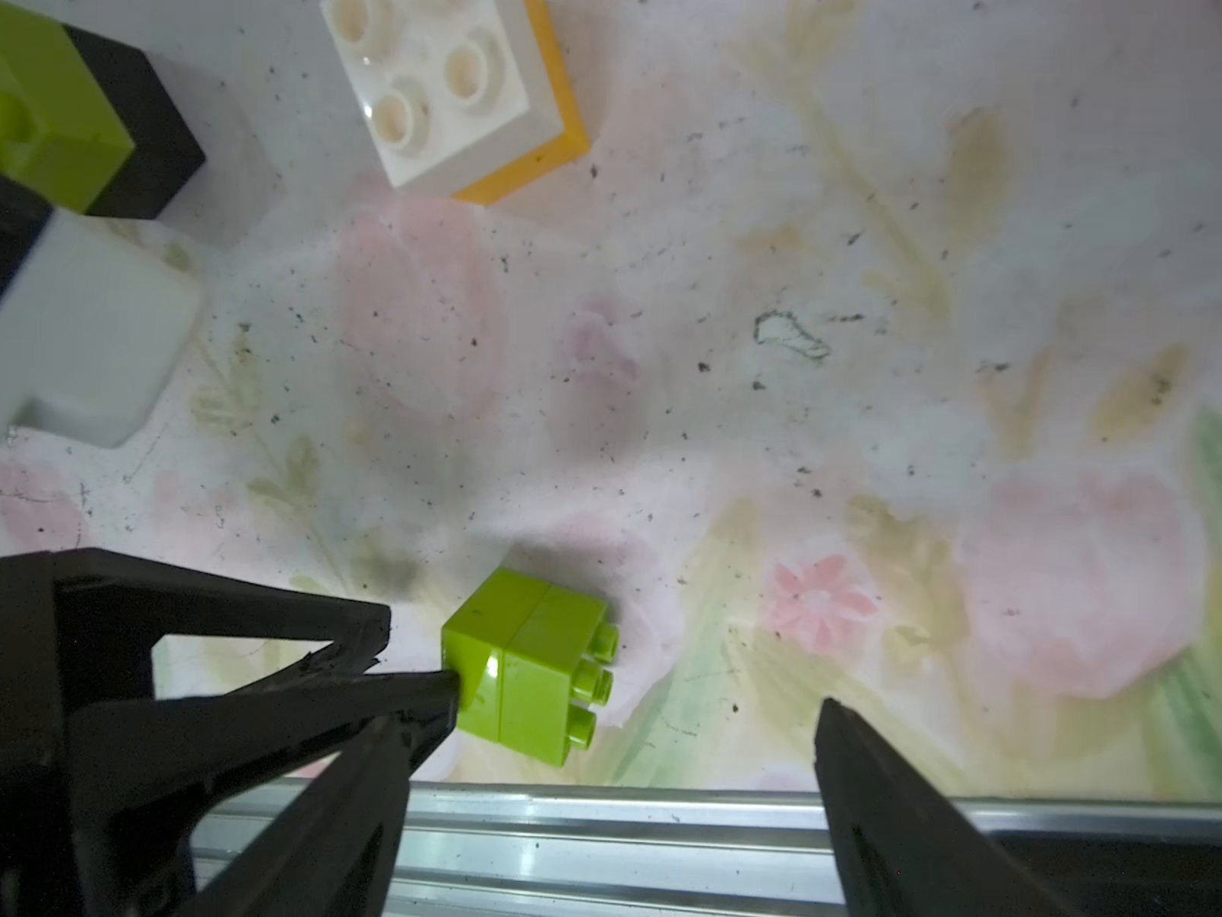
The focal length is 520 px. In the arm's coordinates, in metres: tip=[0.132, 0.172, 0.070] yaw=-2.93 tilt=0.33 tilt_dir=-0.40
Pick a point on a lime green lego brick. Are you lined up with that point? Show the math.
Lime green lego brick: at (480, 628)
Going straight down, the gripper lands at: (669, 574)
Gap right in the picture ≈ -0.049 m
Gap up in the picture ≈ -0.009 m
Picture right, in the arm's axes = (cos(yaw), sin(yaw)) = (cos(-2.93), sin(-2.93)) = (-0.978, -0.210)
Picture up, in the arm's axes = (-sin(yaw), cos(yaw)) = (0.210, -0.978)
Move = gap right × picture right + gap up × picture up = -0.049 × (-0.978, -0.210) + (-0.009) × (0.210, -0.978) = (0.046, 0.019) m
New position = tip + move = (0.132, 0.172) + (0.046, 0.019) = (0.178, 0.191) m
Length of the move = √(0.046² + 0.019²) = 0.050 m
Lined up (within 0.02 m)? 0.050 ≥ 0.02, so no
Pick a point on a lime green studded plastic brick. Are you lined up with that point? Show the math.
Lime green studded plastic brick: at (1, 84)
Going straight down, the gripper lands at: (669, 574)
Gap right in the picture ≈ -0.150 m
Gap up in the picture ≈ 0.117 m
Picture right, in the arm's axes = (cos(yaw), sin(yaw)) = (cos(-2.93), sin(-2.93)) = (-0.978, -0.210)
Picture up, in the arm's axes = (-sin(yaw), cos(yaw)) = (0.210, -0.978)
Move = gap right × picture right + gap up × picture up = -0.150 × (-0.978, -0.210) + 0.117 × (0.210, -0.978) = (0.171, -0.083) m
New position = tip + move = (0.132, 0.172) + (0.171, -0.083) = (0.303, 0.089) m
Length of the move = √(0.171² + (-0.083)²) = 0.190 m
Lined up (within 0.02 m)? 0.190 ≥ 0.02, so no
